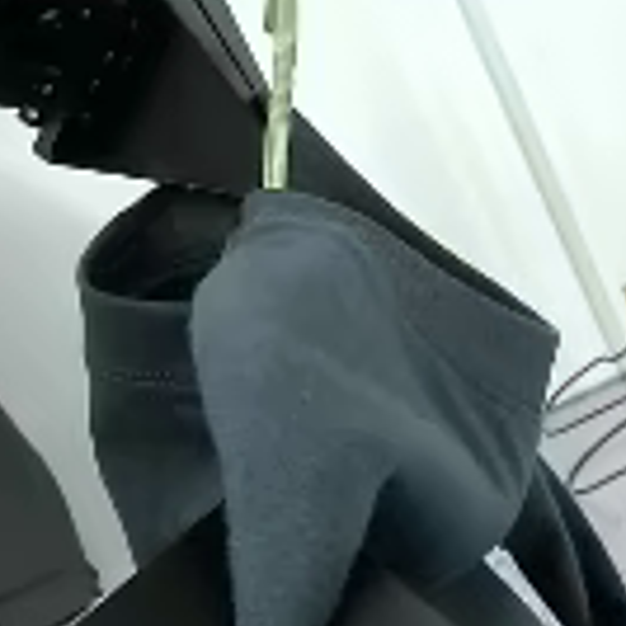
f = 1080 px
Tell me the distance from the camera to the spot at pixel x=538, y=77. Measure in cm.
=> 115.1 centimeters.
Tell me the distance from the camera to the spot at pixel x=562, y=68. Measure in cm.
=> 114.9 centimeters.
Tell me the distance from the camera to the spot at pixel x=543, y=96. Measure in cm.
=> 115.5 centimeters.
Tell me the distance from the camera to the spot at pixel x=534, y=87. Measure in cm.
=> 115.4 centimeters.
